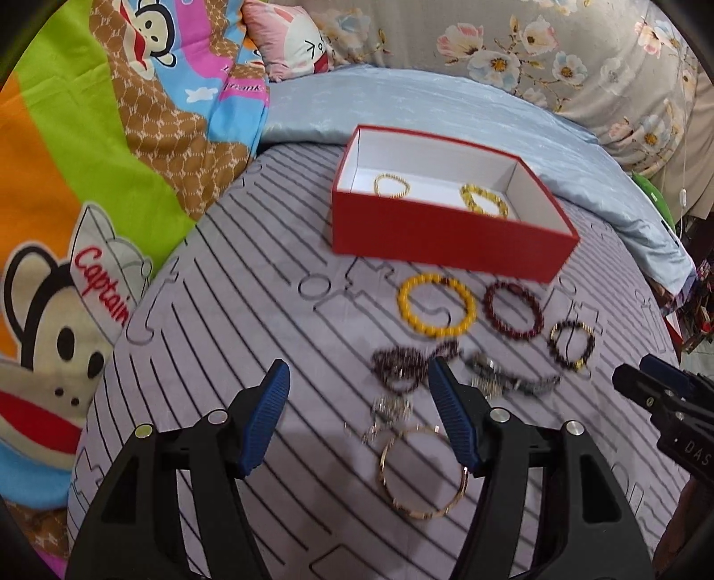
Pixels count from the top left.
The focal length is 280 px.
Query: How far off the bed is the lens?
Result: 17.4 centimetres
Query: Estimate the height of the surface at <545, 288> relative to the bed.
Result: 0.0 centimetres
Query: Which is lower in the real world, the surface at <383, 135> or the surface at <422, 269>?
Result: the surface at <422, 269>
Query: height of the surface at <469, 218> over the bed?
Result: 5.9 centimetres
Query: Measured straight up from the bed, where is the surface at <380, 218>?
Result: 4.5 centimetres
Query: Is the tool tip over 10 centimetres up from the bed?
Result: no
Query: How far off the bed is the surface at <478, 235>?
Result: 4.4 centimetres
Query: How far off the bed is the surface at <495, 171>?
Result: 2.9 centimetres
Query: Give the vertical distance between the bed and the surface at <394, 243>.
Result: 2.0 centimetres
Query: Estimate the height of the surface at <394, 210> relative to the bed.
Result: 5.5 centimetres
